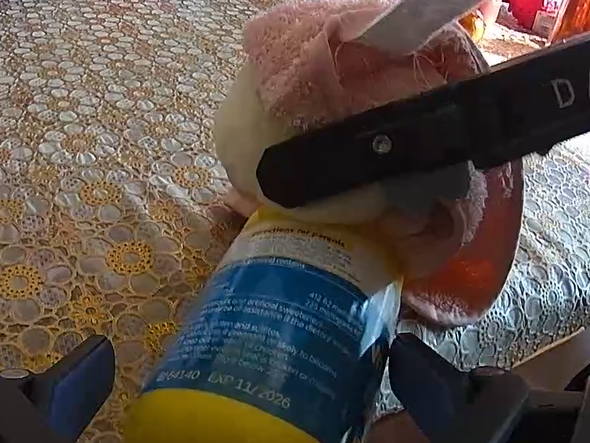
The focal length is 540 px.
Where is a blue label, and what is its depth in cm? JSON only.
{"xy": [272, 337], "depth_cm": 11.4}
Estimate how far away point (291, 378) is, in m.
0.107
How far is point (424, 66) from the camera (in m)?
0.136
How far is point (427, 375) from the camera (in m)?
0.104
